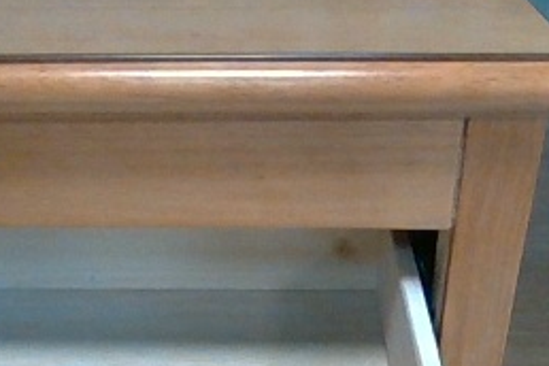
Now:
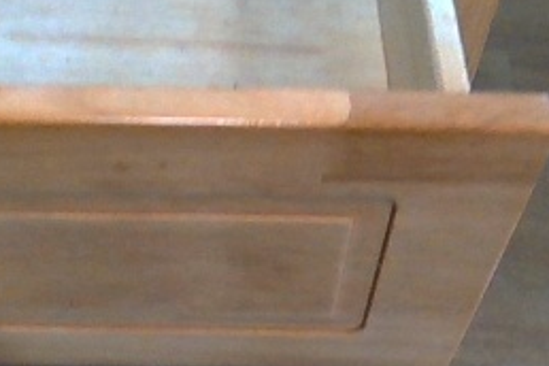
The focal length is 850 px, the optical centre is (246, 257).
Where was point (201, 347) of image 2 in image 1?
out of view
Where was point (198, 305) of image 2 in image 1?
out of view
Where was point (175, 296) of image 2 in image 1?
out of view
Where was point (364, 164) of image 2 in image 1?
out of view
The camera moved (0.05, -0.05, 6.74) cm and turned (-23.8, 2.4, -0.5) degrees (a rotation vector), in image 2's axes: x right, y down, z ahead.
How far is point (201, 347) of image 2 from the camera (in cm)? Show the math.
Match in image 1: out of view, so can't triangulate
Estimated depth ≈ 31.8 cm
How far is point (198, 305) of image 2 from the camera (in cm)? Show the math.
Match in image 1: out of view, so can't triangulate
Estimated depth ≈ 29.3 cm
